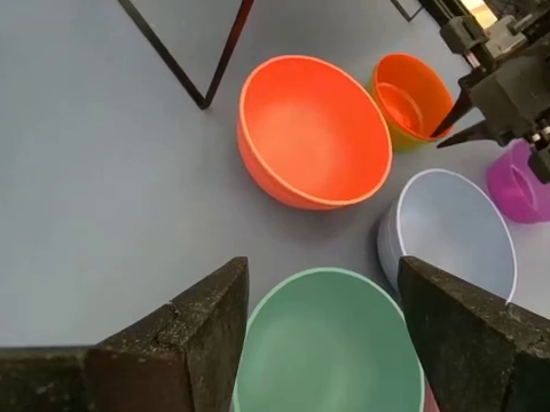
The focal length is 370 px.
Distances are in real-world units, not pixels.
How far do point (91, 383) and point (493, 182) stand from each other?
1.842 feet

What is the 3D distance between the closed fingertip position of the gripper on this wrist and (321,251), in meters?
0.26

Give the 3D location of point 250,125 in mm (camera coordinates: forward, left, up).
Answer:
(350, 23, 76)

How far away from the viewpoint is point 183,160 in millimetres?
346

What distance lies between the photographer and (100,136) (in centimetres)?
32.5

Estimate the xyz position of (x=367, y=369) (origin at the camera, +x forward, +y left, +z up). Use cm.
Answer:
(30.7, -7.8, -13.8)

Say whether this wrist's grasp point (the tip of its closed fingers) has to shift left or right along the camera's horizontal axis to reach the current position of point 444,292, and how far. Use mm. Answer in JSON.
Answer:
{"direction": "right", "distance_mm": 22}

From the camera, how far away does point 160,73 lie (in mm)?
370

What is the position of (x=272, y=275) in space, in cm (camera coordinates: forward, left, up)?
(33.8, 0.2, -6.3)

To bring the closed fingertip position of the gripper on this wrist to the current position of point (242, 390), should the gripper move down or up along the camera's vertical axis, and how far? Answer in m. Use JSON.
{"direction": "down", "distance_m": 0.119}

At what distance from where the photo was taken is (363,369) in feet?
1.01

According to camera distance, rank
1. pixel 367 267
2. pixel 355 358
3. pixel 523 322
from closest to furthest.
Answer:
pixel 523 322 < pixel 355 358 < pixel 367 267

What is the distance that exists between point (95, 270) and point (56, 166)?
0.09 meters

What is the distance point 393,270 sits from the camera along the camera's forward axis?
1.139 feet

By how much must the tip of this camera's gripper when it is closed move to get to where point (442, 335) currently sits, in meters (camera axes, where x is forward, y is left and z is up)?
(-0.030, -0.022, -0.008)

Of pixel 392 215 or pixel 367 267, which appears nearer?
pixel 392 215

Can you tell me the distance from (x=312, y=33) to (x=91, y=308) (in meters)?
0.40

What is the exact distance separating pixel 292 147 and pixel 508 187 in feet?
1.01

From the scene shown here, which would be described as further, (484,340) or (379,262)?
(379,262)

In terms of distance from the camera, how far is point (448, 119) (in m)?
0.40

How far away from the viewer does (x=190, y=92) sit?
37.4 cm

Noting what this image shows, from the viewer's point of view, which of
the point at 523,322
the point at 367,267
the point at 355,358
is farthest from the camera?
the point at 367,267

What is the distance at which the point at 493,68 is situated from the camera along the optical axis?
347 mm

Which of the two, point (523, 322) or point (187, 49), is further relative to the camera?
point (187, 49)

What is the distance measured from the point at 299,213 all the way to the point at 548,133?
0.855ft

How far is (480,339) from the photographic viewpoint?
0.216 feet
